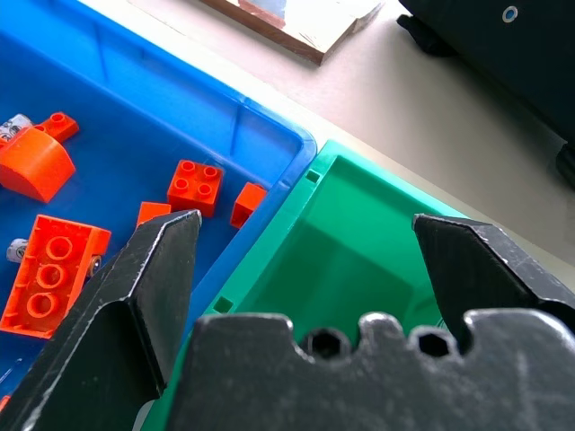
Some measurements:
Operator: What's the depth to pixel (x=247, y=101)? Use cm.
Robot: 22.2
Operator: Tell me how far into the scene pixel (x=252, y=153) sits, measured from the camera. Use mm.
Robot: 246
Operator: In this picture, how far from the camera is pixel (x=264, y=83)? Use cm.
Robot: 32.9
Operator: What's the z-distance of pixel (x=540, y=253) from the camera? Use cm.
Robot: 29.2
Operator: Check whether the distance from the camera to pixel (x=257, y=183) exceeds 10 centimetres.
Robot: Yes.
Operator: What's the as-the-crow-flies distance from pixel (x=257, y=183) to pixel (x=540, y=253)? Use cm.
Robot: 24.2
